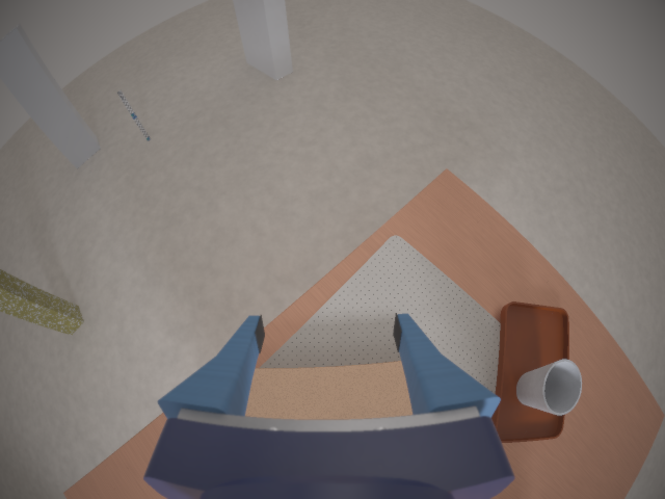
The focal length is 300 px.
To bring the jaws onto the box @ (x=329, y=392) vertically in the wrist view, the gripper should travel 20.8 cm down.
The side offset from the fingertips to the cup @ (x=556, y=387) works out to 32.9 cm right.
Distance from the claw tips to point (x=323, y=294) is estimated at 27.9 cm.
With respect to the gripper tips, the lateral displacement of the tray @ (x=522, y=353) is 29.2 cm right.
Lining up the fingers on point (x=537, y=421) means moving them 31.6 cm right and 28.0 cm down.
